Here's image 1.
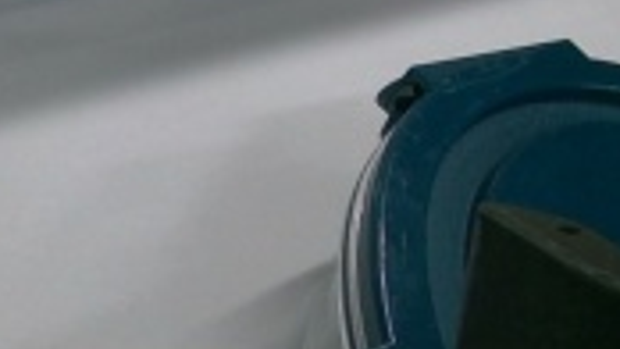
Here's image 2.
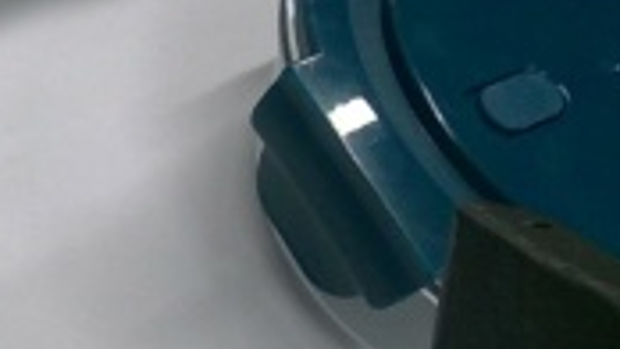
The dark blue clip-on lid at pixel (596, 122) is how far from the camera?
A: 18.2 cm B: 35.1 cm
A
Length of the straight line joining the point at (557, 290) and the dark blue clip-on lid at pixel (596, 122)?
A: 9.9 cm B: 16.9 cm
A
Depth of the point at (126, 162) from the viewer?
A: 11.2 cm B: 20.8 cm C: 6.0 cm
B
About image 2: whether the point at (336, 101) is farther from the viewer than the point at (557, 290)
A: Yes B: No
A
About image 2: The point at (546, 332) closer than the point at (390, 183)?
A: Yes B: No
A
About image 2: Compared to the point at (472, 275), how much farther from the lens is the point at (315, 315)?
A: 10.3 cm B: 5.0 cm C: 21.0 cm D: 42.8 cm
A
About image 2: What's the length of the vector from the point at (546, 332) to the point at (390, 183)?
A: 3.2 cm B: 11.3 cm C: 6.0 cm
C
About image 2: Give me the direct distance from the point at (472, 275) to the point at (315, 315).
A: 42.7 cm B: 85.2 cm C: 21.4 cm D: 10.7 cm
D
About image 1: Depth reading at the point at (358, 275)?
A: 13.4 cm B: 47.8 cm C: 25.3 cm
A
